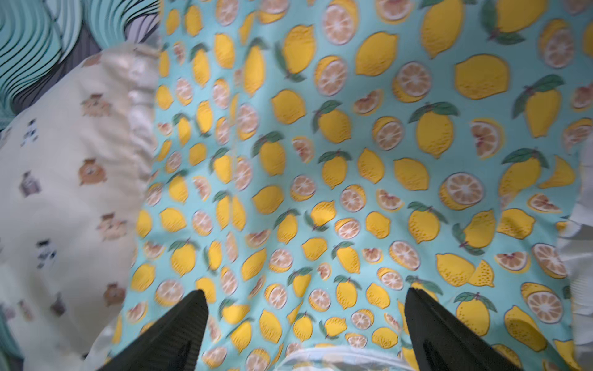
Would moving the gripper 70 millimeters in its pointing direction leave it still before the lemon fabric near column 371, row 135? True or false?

True.

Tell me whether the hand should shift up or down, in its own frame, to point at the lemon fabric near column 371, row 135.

Up.

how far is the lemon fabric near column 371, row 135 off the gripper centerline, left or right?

0.055 meters right.

